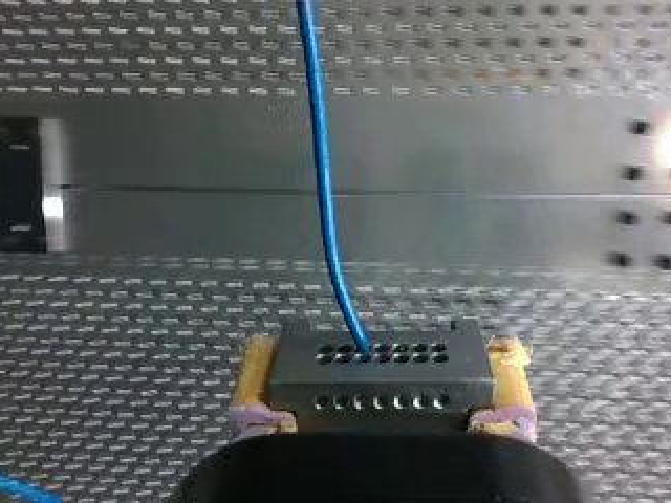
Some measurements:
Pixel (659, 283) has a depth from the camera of 0.439 metres.
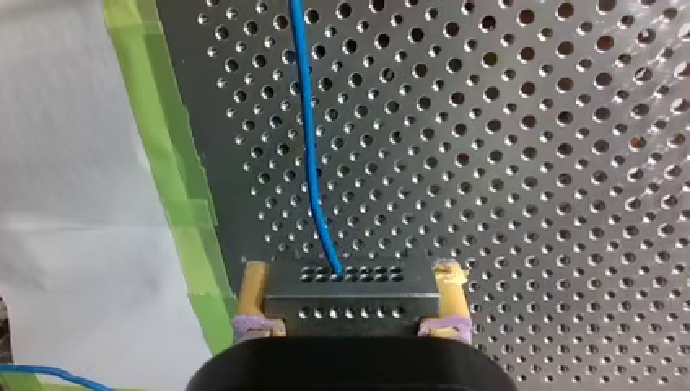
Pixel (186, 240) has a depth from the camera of 0.396 metres.
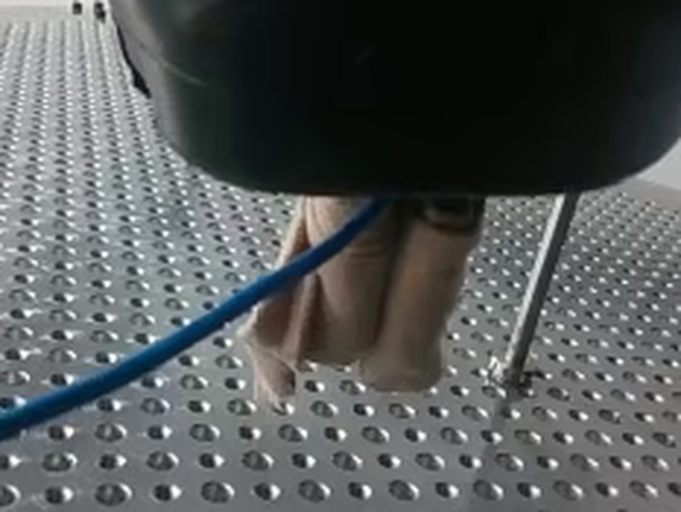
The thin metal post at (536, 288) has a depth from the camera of 0.329 metres.
